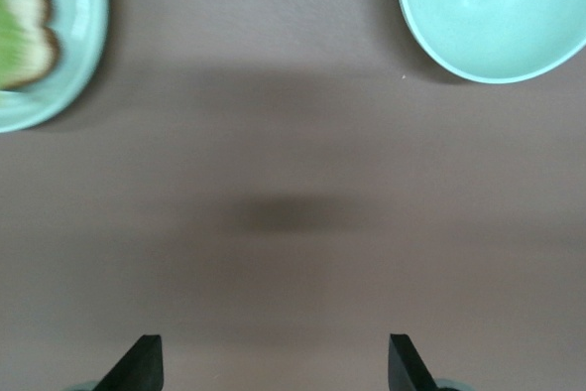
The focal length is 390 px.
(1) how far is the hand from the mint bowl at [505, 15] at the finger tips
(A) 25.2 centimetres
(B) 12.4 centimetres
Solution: A
